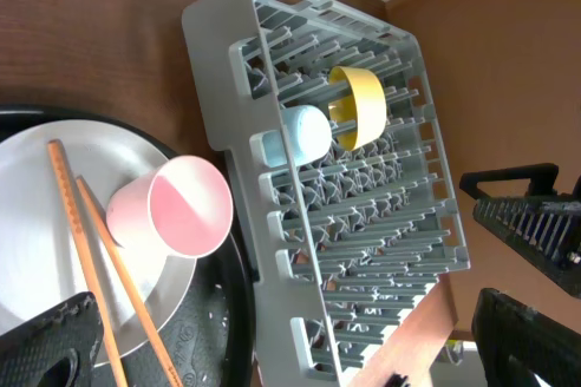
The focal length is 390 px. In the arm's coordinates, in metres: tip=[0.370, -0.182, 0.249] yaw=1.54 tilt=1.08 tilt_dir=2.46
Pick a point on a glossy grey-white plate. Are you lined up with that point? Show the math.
Glossy grey-white plate: at (7, 251)
Spot straight below the gripper: (4, 302)
Error right in the image ≈ -0.005 m
Error up in the image ≈ 0.033 m
Image right, in the arm's axes = (cos(yaw), sin(yaw)) = (cos(1.54), sin(1.54)) = (0.031, 1.000)
Image up, in the arm's axes = (-sin(yaw), cos(yaw)) = (-1.000, 0.031)
Move = error right × image right + error up × image up = -0.005 × (0.031, 1.000) + 0.033 × (-1.000, 0.031) = (-0.033, -0.004) m
Target = tip + move = (0.370, -0.182) + (-0.033, -0.004) = (0.337, -0.186) m
Distance to move = √((-0.033)² + (-0.004)²) = 0.033 m
Lined up (within 0.02 m)? 0.033 ≥ 0.02, so no
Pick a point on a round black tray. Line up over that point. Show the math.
Round black tray: at (209, 329)
Spot straight below the gripper: (4, 302)
Error right in the image ≈ 0.178 m
Error up in the image ≈ -0.024 m
Image right, in the arm's axes = (cos(yaw), sin(yaw)) = (cos(1.54), sin(1.54)) = (0.031, 1.000)
Image up, in the arm's axes = (-sin(yaw), cos(yaw)) = (-1.000, 0.031)
Move = error right × image right + error up × image up = 0.178 × (0.031, 1.000) + (-0.024) × (-1.000, 0.031) = (0.030, 0.177) m
Target = tip + move = (0.370, -0.182) + (0.030, 0.177) = (0.400, -0.005) m
Distance to move = √(0.030² + 0.177²) = 0.180 m
Already lined up (within 0.02 m)? 0.180 ≥ 0.02, so no
